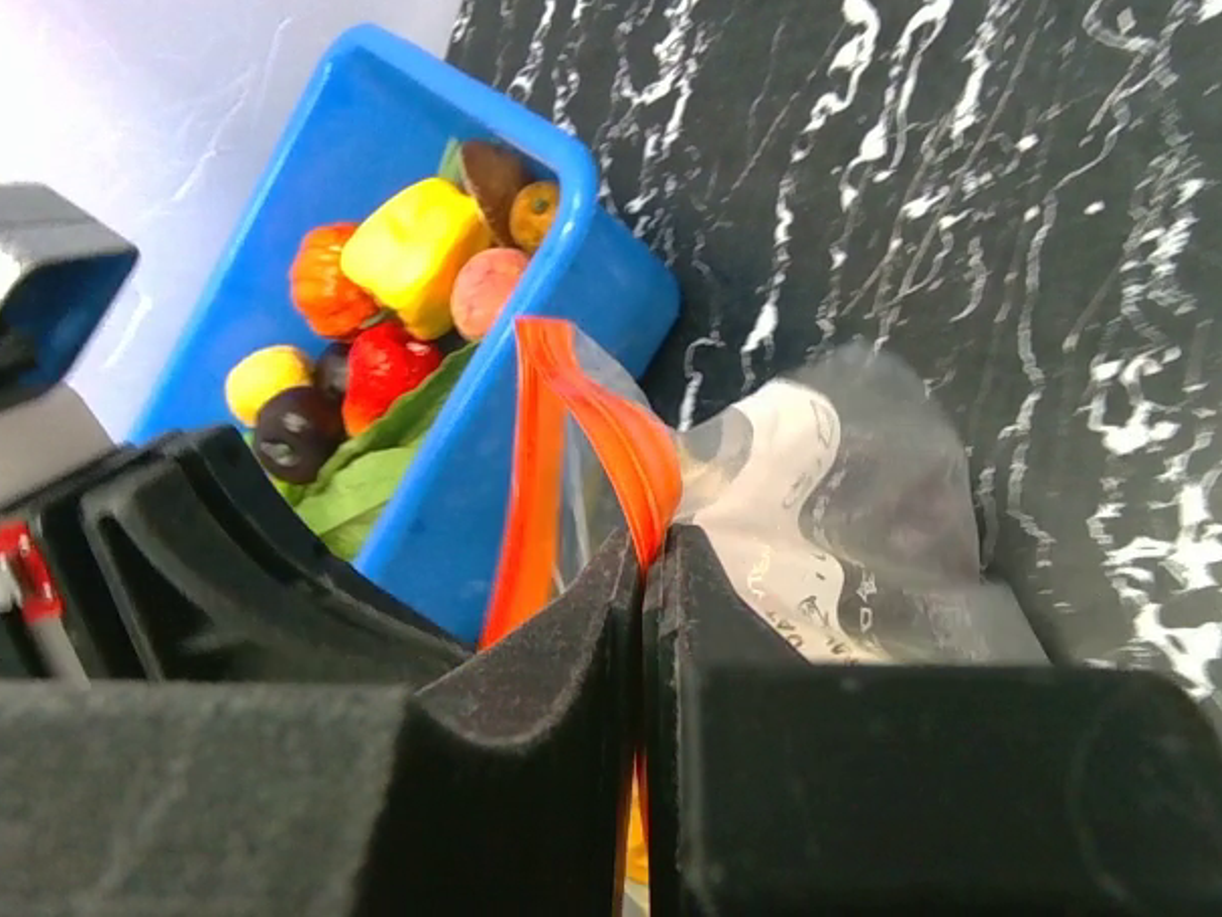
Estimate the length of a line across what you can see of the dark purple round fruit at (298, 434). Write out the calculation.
Physical span ≈ 5.2 cm
Edge pixels: (261, 407), (328, 456)
Apparent span = √((328 - 261)² + (456 - 407)²) = 83 px
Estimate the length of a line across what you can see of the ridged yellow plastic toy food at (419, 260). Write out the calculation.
Physical span ≈ 8.2 cm
Edge pixels: (381, 304), (472, 201)
Apparent span = √((472 - 381)² + (304 - 201)²) = 137 px
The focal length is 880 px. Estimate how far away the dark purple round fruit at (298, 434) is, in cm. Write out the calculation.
Distance from the camera = focal length · physical span / apparent span = 880 · 5.2 / 83 = 55.1 cm
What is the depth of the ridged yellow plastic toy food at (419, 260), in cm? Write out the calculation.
Distance from the camera = focal length · physical span / apparent span = 880 · 8.2 / 137 = 52.7 cm
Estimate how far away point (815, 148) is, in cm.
47.4
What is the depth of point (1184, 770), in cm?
3.1
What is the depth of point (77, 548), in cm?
17.1
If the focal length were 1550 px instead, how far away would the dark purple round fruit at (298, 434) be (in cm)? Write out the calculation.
Distance from the camera = focal length · physical span / apparent span = 1550 · 5.2 / 83 = 97.1 cm
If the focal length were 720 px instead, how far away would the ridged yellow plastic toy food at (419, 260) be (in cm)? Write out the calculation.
Distance from the camera = focal length · physical span / apparent span = 720 · 8.2 / 137 = 43.1 cm
